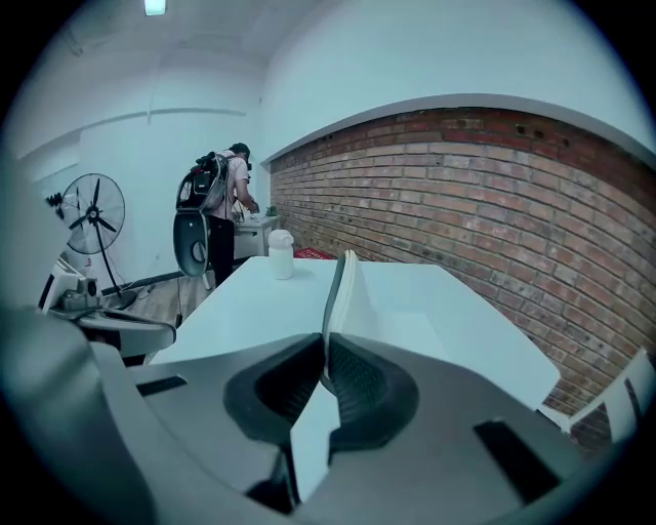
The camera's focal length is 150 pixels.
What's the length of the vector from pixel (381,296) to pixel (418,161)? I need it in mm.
640

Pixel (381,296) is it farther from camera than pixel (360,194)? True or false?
false

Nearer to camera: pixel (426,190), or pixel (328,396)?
pixel (328,396)

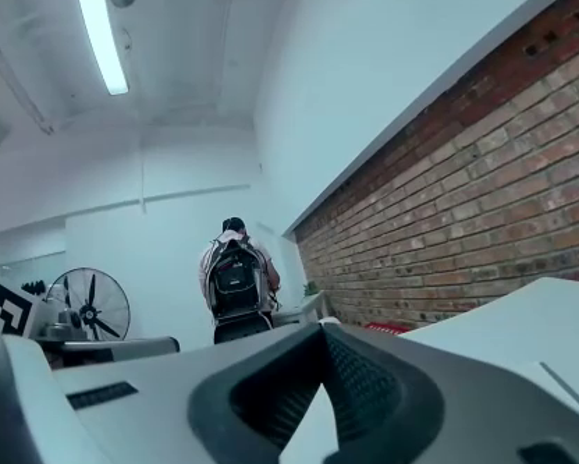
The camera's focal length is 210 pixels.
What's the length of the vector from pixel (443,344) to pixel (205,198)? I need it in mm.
2474

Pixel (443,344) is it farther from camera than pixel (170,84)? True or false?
false

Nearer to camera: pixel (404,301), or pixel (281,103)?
pixel (404,301)

